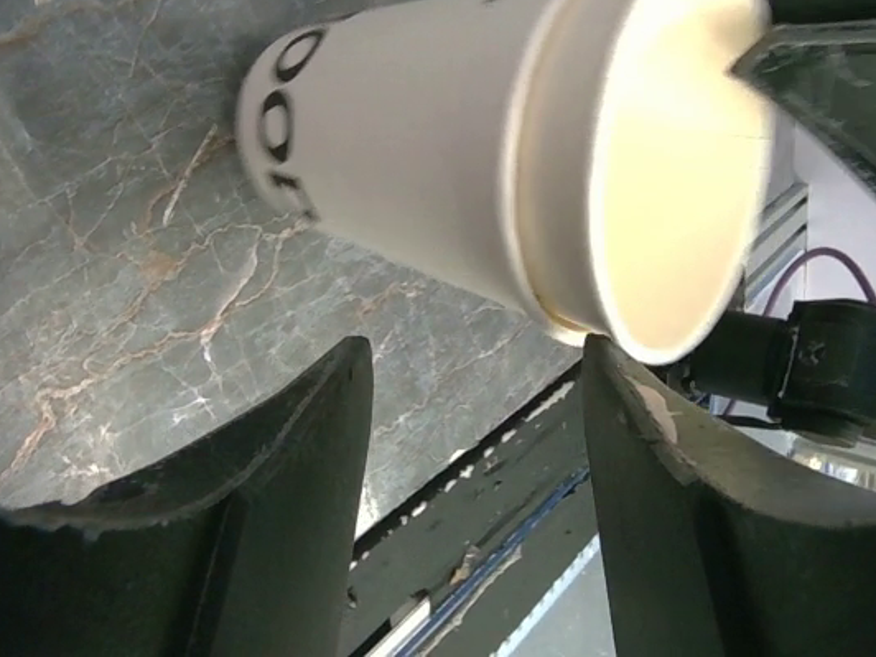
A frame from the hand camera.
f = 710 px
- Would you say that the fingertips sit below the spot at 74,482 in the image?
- No.
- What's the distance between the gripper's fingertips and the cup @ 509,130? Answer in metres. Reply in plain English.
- The straight-line distance between the gripper tips and the cup @ 509,130 is 0.047m.
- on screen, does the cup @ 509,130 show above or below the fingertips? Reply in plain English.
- In the shot, the cup @ 509,130 is above the fingertips.
